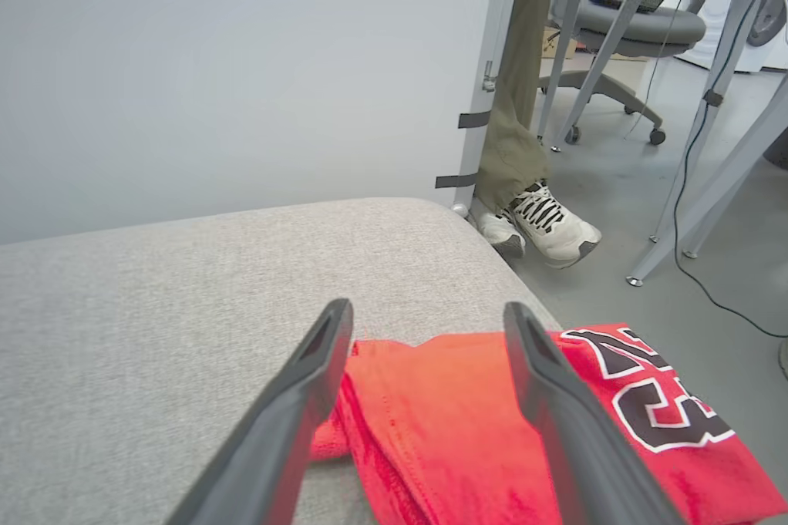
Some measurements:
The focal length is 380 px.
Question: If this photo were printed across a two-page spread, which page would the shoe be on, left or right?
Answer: right

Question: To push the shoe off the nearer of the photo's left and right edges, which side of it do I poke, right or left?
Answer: left

